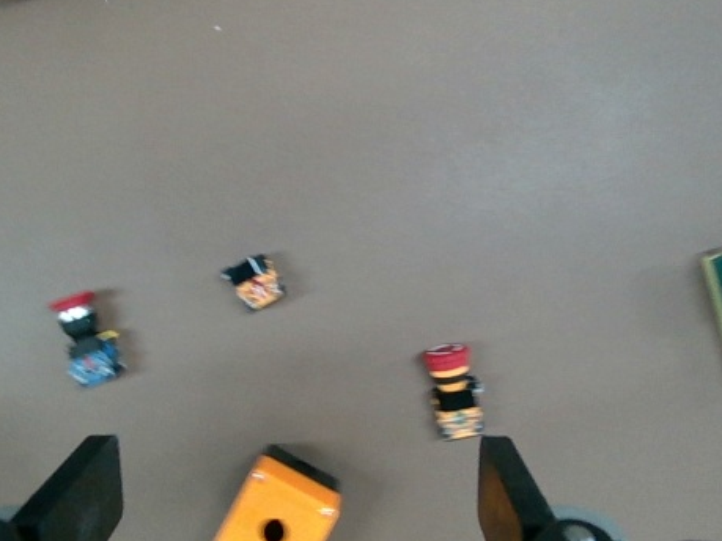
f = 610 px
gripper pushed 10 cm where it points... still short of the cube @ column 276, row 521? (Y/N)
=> Y
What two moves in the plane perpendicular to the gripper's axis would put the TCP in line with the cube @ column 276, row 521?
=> Go 4.9 cm left and 18.3 cm down.
